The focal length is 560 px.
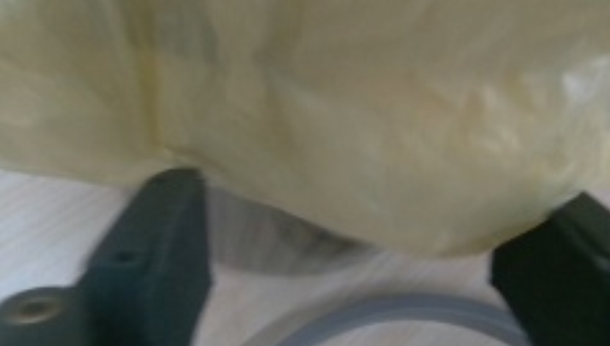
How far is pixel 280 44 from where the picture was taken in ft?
0.24

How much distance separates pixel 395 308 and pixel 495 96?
18.5 cm

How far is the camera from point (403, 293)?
0.821 ft

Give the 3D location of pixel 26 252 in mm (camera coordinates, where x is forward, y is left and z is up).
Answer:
(227, 115, -33)

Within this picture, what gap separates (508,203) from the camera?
81mm

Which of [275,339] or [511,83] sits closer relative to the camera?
[511,83]

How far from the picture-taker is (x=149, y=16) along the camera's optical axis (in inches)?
3.00

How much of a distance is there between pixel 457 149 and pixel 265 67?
0.03m

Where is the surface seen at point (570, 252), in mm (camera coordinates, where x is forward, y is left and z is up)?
(77, -37, -11)

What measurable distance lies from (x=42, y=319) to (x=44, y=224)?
187 mm

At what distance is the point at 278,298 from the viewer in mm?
239

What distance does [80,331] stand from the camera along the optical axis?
6.2 cm

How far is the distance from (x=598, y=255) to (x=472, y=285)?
0.637 feet

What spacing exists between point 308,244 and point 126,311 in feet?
0.60

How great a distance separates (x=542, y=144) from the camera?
0.250 ft

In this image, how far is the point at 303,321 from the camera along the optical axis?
237 mm

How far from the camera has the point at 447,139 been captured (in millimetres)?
76

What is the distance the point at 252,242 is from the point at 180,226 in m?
0.16

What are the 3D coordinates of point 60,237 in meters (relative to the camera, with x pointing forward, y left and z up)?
(0.232, 0.103, -0.027)
